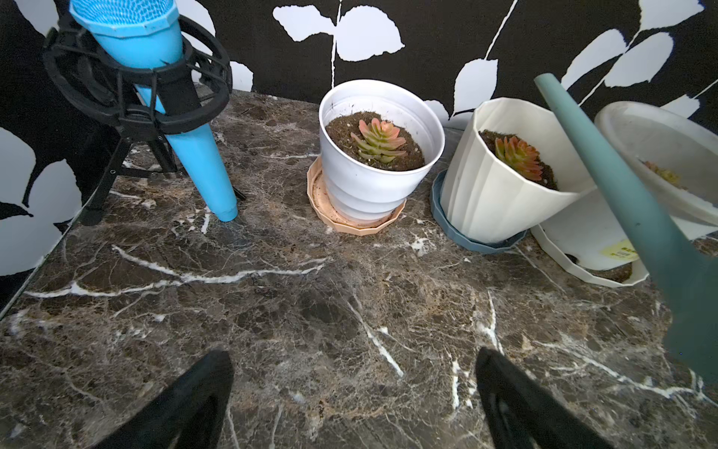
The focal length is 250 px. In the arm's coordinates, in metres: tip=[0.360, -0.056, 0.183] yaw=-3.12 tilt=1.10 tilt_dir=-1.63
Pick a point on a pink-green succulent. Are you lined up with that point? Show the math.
Pink-green succulent: at (377, 148)
Going straight down, the gripper lands at: (326, 391)
Gap right in the image ≈ 0.037 m
Gap up in the image ≈ 0.195 m
Image right, in the arm's axes = (cos(yaw), sin(yaw)) = (cos(-3.12), sin(-3.12)) = (-1.000, -0.022)
Image up, in the arm's axes = (-sin(yaw), cos(yaw)) = (0.022, -1.000)
Move = gap right × image right + gap up × image up = 0.037 × (-1.000, -0.022) + 0.195 × (0.022, -1.000) = (-0.033, -0.196) m
New position = tip + move = (0.360, -0.056) + (-0.033, -0.196) = (0.327, -0.252) m
Distance to move = √((-0.033)² + (-0.196)²) = 0.199 m
Lined up (within 0.02 m)? 0.199 ≥ 0.02, so no
